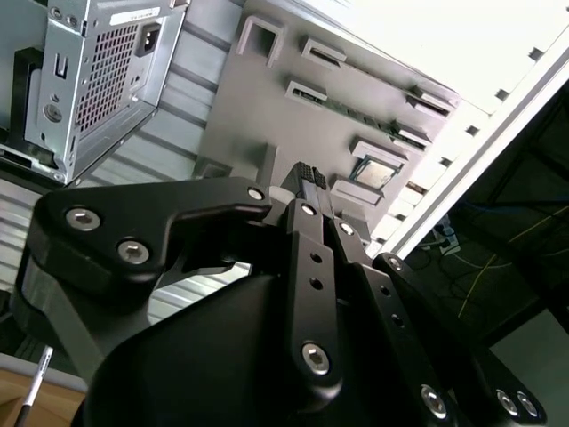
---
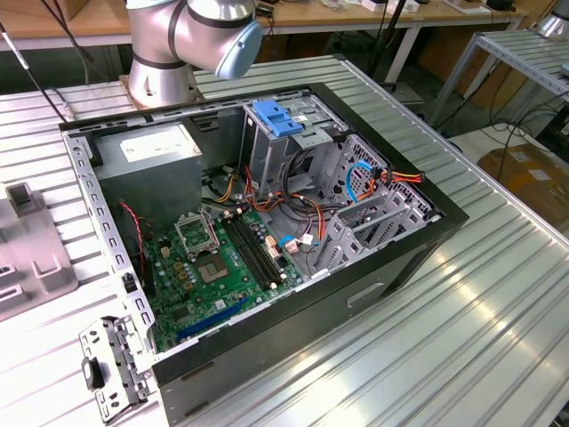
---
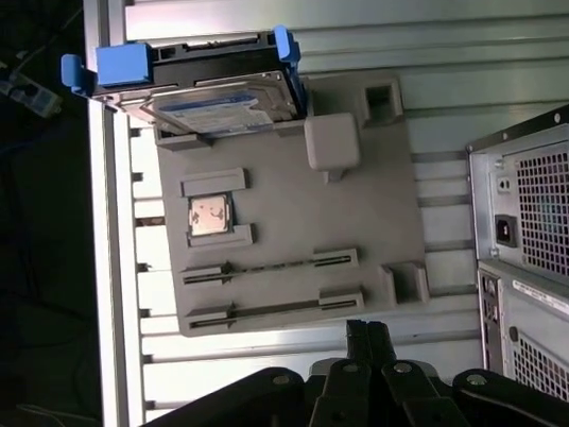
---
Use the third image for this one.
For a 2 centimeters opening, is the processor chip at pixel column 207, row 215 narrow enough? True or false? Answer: false
